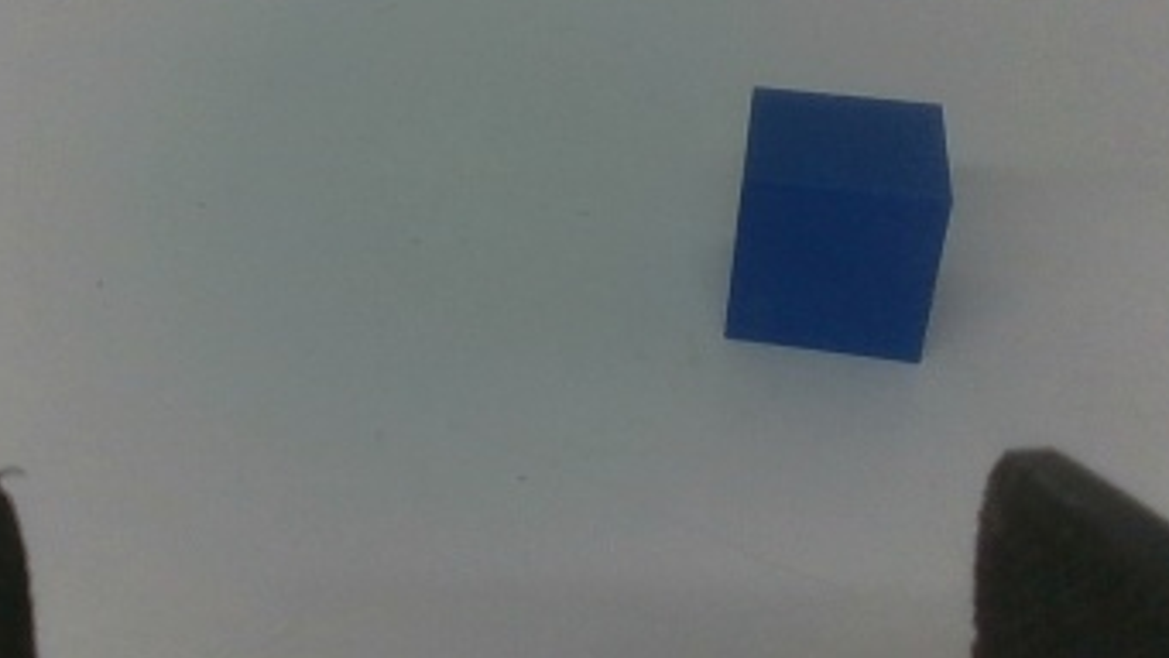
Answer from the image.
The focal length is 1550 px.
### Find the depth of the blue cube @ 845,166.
Roughly 388 millimetres.

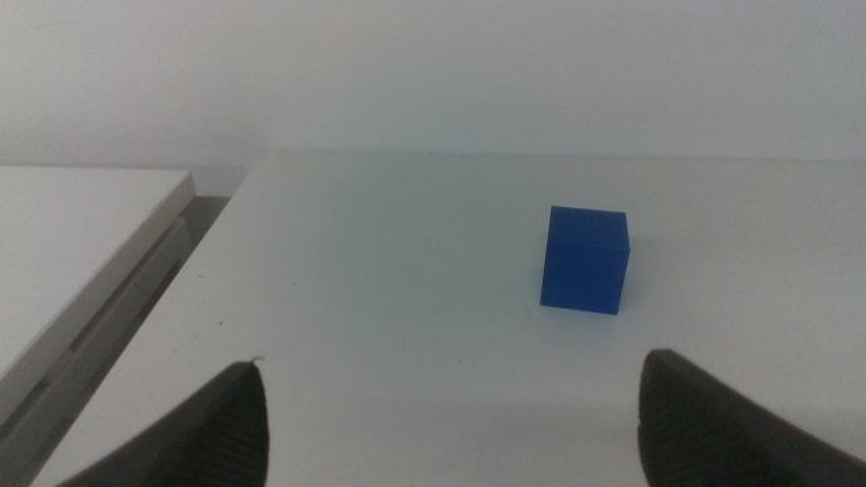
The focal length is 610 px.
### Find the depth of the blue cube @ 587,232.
Roughly 392 millimetres.

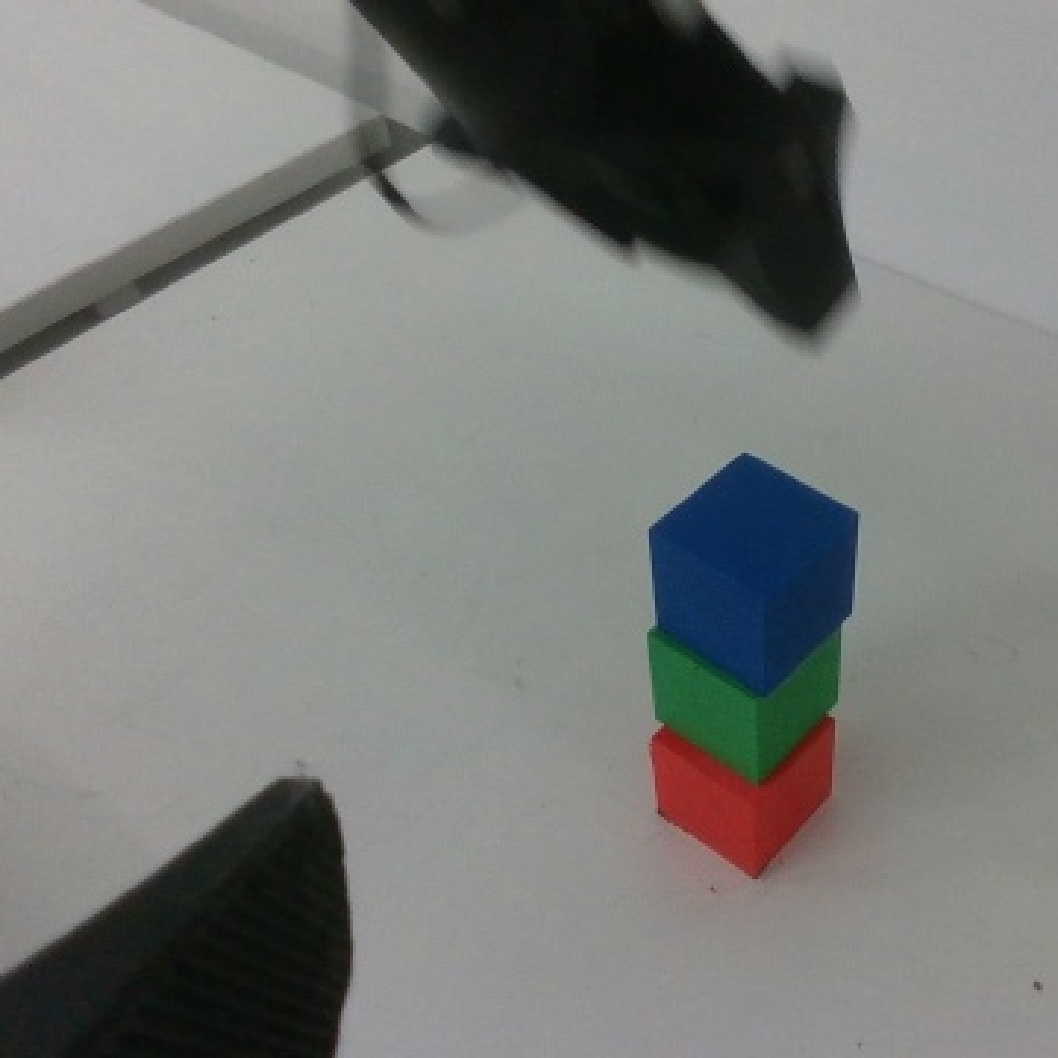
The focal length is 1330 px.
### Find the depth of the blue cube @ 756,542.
Roughly 418 millimetres.

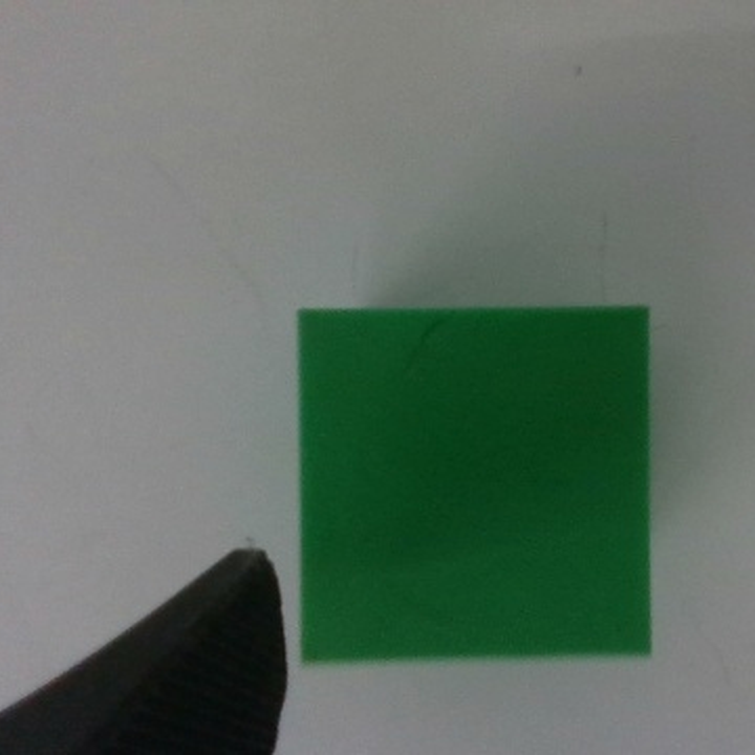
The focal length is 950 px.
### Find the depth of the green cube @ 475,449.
Roughly 137 millimetres.

